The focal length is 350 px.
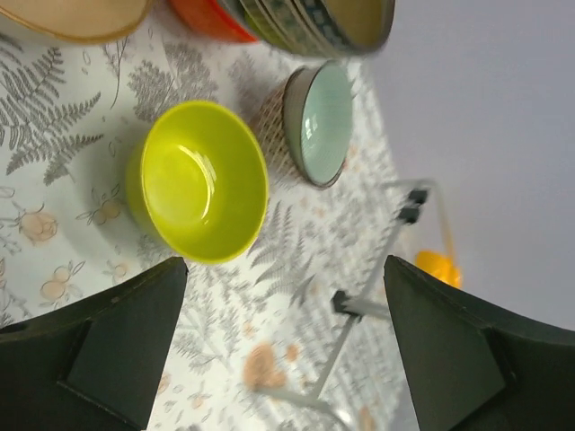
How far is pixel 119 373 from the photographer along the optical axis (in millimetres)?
92

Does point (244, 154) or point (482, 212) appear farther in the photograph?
point (482, 212)

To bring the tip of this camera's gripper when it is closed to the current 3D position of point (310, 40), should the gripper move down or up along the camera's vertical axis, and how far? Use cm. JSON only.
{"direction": "up", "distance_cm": 8.9}

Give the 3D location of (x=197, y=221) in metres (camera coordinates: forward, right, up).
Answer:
(0.284, -0.073, -0.001)

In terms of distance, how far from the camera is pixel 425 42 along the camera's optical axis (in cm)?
56.4

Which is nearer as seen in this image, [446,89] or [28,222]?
[28,222]

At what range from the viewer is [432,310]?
9.8cm

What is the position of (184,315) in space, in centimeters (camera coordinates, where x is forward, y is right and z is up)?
(28.4, -8.3, -7.7)

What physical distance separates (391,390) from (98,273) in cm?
57.2

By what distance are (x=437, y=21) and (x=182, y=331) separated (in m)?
0.564

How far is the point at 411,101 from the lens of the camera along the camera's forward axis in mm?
621

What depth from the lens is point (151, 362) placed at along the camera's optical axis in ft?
0.368

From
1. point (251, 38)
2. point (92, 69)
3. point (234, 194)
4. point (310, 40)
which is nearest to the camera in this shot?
point (310, 40)

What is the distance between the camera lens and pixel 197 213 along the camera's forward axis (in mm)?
285

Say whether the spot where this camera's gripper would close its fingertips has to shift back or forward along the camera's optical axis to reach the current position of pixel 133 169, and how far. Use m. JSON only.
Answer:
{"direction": "forward", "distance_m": 0.064}

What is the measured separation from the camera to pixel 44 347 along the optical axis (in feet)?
0.209

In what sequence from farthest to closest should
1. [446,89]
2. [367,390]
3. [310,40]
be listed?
[446,89] > [367,390] > [310,40]

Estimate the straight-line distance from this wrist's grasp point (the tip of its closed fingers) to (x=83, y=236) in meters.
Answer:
0.150

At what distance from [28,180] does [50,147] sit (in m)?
0.024

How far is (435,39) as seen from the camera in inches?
21.81

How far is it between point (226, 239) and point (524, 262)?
65.1cm

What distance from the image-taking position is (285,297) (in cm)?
39.0

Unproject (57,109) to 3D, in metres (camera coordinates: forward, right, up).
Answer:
(0.214, -0.141, 0.067)

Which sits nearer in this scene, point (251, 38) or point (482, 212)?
point (251, 38)

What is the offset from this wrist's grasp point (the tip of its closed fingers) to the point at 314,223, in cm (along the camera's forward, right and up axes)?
(29.3, 3.4, 1.5)

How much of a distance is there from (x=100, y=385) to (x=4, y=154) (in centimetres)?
17.4

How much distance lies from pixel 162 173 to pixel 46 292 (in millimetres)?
107
